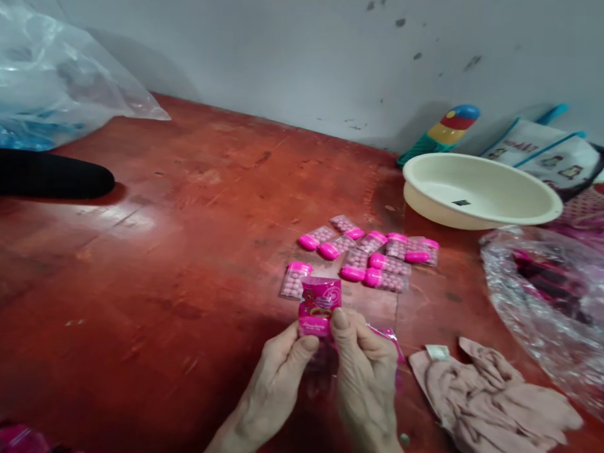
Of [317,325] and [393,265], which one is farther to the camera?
[393,265]

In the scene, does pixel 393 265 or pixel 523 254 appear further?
pixel 523 254

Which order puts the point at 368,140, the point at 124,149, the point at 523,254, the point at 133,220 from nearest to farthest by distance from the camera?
the point at 133,220 < the point at 523,254 < the point at 124,149 < the point at 368,140

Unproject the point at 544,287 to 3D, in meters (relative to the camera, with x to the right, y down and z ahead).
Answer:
(0.410, 0.139, 0.372)

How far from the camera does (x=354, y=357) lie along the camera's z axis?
0.574ft

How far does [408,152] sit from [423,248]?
1.358ft

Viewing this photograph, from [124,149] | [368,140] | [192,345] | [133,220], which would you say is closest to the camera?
[192,345]

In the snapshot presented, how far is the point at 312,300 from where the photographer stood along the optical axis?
20.1 cm

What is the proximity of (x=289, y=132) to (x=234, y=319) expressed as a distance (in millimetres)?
707

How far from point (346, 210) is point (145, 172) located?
457 millimetres

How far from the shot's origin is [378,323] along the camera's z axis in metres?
0.309

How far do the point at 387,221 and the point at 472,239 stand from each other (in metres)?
0.204

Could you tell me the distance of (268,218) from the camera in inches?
15.80

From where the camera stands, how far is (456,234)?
0.486 m

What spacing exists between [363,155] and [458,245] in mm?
424

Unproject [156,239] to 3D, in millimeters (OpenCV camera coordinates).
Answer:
(-243, 30, 326)

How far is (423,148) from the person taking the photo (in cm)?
56.6

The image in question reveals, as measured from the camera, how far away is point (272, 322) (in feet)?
0.916

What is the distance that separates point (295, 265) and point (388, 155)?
0.609m

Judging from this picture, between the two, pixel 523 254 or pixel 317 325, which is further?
pixel 523 254

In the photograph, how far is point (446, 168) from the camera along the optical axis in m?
0.510

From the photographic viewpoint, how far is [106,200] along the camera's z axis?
1.220 feet

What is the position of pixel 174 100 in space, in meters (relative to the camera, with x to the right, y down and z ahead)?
(-0.463, -0.605, 0.712)
